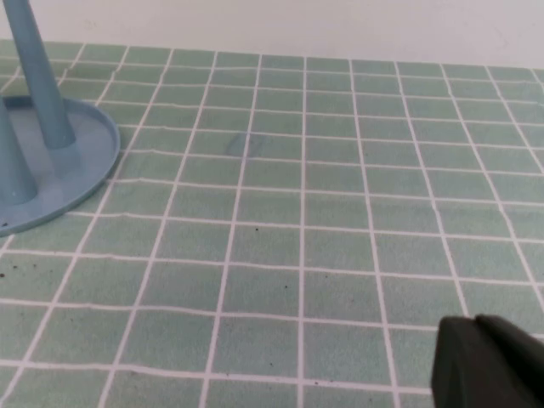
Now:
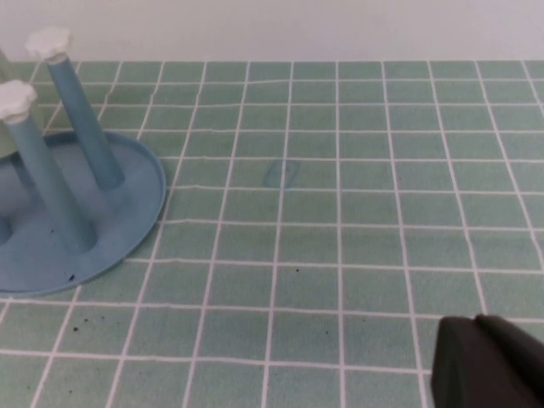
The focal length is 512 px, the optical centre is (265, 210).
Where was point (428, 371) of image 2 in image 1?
[395, 326]
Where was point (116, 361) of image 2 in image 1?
[45, 308]
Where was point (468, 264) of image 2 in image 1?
[436, 230]
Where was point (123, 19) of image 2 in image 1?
out of view
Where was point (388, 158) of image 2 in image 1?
[355, 137]
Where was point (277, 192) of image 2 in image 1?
[239, 160]
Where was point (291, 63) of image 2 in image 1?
[260, 55]
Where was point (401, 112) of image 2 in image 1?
[368, 100]
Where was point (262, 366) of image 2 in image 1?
[212, 317]
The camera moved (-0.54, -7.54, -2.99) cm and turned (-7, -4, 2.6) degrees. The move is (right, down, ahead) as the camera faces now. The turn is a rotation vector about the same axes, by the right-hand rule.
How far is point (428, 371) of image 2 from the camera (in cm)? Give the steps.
Match in image 1: (395, 326)
Lens distortion: small
Corrected for the turn = (395, 326) rotated by (7, 4, -2.6) degrees = (435, 257)
Parallax in y = 257 - 371 = -114 px
Pixels from centre = 257 - 210 = 47 px
Depth = (focal length * move down - pixels from centre * move ahead) / parallax = (512 * (-7.54) - 47 * (-2.99)) / (-114) = (-3860.48 - (-140.53)) / (-114) = -3719.95 / (-114) = 32.6 cm
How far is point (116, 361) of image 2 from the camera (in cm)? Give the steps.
Match in image 1: (45, 308)
Lens distortion: small
Corrected for the turn = (45, 308) rotated by (7, 4, -2.6) degrees = (92, 251)
Parallax in y = 251 - 361 = -110 px
Pixels from centre = 251 - 210 = 41 px
Depth = (focal length * move down - pixels from centre * move ahead) / parallax = (512 * (-7.54) - 41 * (-2.99)) / (-110) = (-3860.48 - (-122.59)) / (-110) = -3737.89 / (-110) = 34.0 cm
